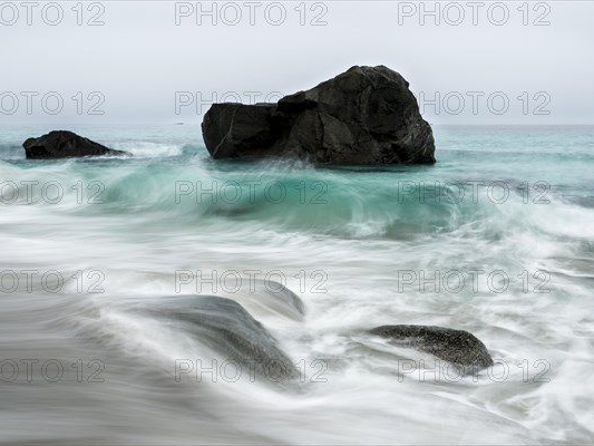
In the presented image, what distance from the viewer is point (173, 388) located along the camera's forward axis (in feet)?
12.3

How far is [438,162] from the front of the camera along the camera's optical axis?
28579mm

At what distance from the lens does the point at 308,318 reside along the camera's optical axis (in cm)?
605

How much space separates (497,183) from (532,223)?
288 inches

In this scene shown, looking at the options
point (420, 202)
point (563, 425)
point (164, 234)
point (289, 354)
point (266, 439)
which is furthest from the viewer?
point (420, 202)

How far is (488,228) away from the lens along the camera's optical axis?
12.1 metres

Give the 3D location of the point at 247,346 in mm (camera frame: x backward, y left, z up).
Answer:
(-4419, 351, -881)

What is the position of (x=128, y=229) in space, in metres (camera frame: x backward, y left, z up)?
(-11.90, 3.26, -0.12)

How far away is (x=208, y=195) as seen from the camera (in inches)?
593

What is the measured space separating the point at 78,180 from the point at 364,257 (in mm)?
11807

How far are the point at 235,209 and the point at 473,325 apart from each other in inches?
326

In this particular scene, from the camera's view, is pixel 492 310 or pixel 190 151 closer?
pixel 492 310

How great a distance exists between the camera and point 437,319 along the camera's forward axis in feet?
21.2

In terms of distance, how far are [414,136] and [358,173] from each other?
5726mm

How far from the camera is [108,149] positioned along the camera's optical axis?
31587 millimetres

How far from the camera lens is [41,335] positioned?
179 inches

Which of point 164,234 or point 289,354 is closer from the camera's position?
point 289,354

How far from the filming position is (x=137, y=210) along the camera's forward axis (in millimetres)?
14480

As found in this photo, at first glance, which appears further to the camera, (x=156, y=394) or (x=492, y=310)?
(x=492, y=310)

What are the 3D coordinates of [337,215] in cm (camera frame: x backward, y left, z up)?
(-1300, -84, 15)

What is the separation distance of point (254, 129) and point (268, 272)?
1854 cm

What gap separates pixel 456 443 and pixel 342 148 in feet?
68.6

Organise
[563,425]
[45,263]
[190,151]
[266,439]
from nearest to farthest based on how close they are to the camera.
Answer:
[266,439]
[563,425]
[45,263]
[190,151]
